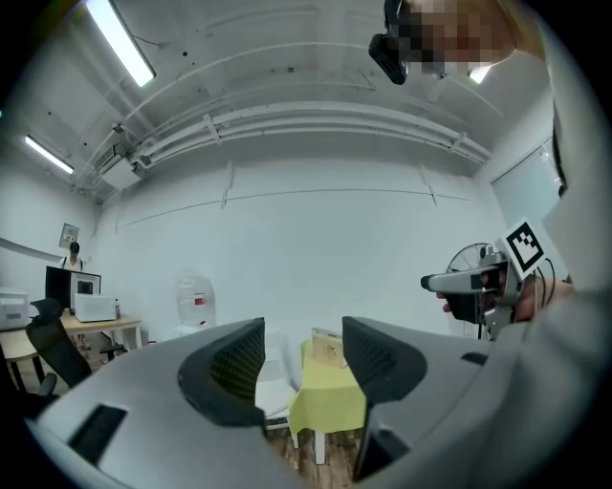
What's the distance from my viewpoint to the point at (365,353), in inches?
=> 3.1 in.
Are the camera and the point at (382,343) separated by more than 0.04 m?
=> Yes.
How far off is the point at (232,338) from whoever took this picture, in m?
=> 0.067 m.
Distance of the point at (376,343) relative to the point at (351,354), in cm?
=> 4.1 cm.
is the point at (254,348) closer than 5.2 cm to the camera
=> No.
